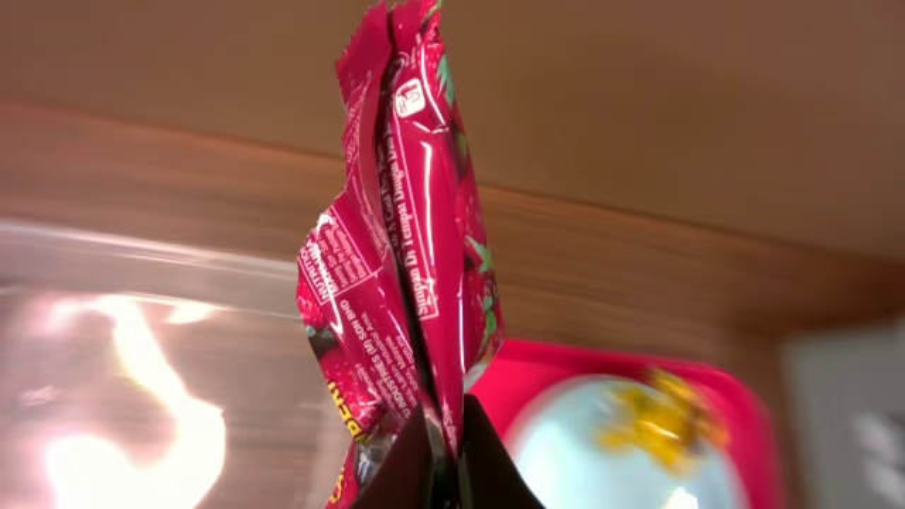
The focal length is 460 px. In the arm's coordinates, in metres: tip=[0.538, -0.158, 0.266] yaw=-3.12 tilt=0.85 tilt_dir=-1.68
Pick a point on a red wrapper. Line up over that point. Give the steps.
Red wrapper: at (403, 269)
Spot straight below the gripper: (396, 433)
Gap right in the image ≈ -0.011 m
Gap up in the image ≈ 0.024 m
Image right, in the arm's axes = (cos(yaw), sin(yaw)) = (cos(-3.12), sin(-3.12)) = (-1.000, -0.022)
Image up, in the arm's axes = (-sin(yaw), cos(yaw)) = (0.022, -1.000)
Move = gap right × image right + gap up × image up = -0.011 × (-1.000, -0.022) + 0.024 × (0.022, -1.000) = (0.012, -0.024) m
Target = tip + move = (0.538, -0.158) + (0.012, -0.024) = (0.550, -0.182) m
Length of the move = √(0.012² + (-0.024)²) = 0.027 m
Lined up before the move (within 0.02 m)? 0.027 ≥ 0.02, so no
